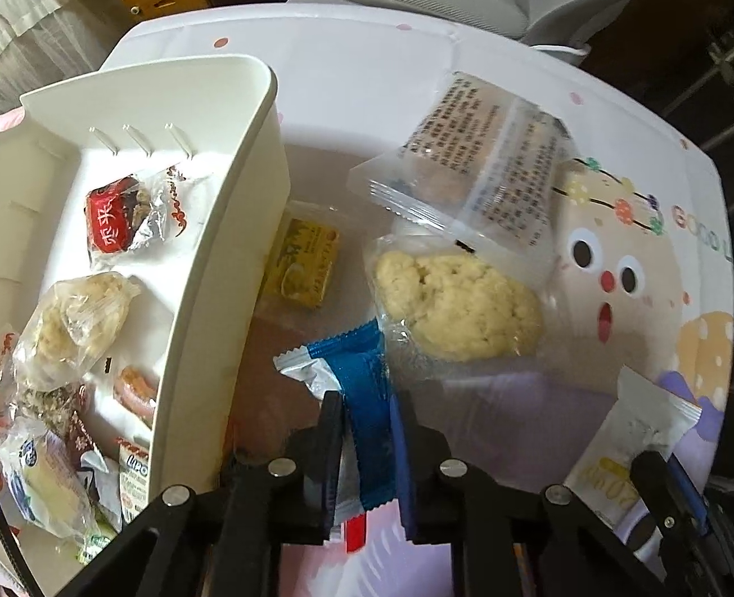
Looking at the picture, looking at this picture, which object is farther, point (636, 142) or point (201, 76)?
point (636, 142)

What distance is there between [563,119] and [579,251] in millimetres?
107

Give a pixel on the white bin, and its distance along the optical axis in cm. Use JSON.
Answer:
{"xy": [228, 249], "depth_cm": 11.8}

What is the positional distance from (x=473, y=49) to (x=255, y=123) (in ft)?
0.694

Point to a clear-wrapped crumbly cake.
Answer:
(459, 300)

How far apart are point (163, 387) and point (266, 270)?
0.308ft

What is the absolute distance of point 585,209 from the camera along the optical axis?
195mm

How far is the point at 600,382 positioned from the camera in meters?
0.179

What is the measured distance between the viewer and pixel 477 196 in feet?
0.453

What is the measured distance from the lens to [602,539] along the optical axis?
0.046 meters

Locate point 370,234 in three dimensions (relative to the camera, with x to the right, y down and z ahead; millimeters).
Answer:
(2, -35, 187)

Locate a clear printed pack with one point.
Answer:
(487, 165)

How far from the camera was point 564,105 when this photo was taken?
20.7 cm

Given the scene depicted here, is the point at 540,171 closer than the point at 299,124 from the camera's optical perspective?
Yes

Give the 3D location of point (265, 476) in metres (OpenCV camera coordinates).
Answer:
(-0.025, 0.043, 0.074)

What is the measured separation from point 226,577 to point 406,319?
125 millimetres

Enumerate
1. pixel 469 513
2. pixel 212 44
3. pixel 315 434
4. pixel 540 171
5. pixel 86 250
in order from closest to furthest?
pixel 469 513 < pixel 315 434 < pixel 540 171 < pixel 86 250 < pixel 212 44

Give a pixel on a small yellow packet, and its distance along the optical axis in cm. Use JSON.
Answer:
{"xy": [304, 266], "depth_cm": 17.0}

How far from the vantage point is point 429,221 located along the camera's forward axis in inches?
5.91

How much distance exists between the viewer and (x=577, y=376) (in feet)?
0.589

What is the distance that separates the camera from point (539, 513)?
6.0cm
